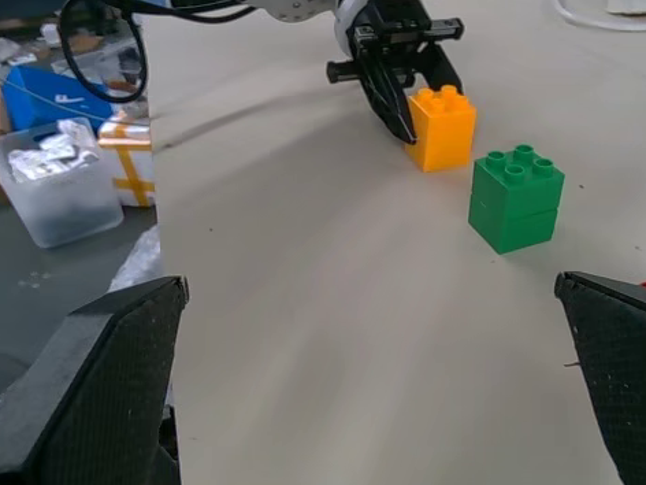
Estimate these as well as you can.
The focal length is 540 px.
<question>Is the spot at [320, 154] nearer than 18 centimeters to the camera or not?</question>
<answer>Nope.</answer>
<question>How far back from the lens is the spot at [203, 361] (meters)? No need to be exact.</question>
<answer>The camera is 0.24 meters from the spot at [203, 361].</answer>
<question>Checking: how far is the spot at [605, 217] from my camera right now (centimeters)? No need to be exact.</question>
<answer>Roughly 28 centimeters.</answer>
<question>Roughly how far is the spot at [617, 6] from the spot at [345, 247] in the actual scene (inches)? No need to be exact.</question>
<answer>Somewhere around 19 inches.</answer>
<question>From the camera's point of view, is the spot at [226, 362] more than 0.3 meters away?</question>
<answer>Nope.</answer>
